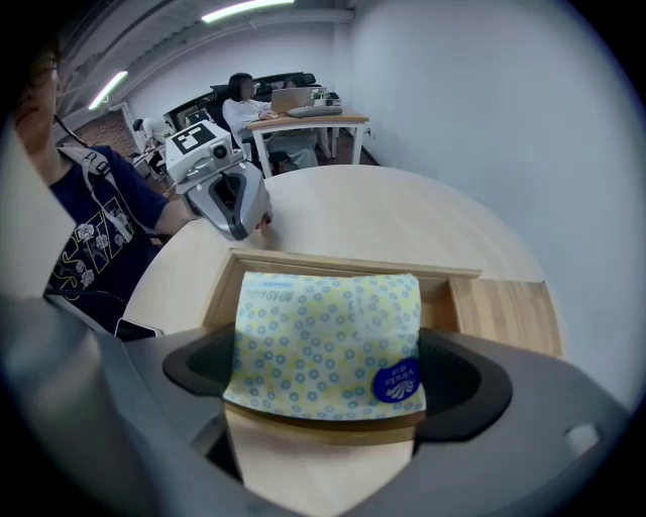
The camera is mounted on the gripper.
Distance from camera to the surface at <275, 170> minus distance to the surface at <294, 121>: what is it? I need it in millimeters.
About 637 mm
Roughly how far is the surface at <439, 356> from the surface at <431, 233> in the actual scene? I need it in millimeters.
About 236 mm
Checking: how far is the surface at <431, 233> from my camera right now? I need it in millimeters.
About 236 mm
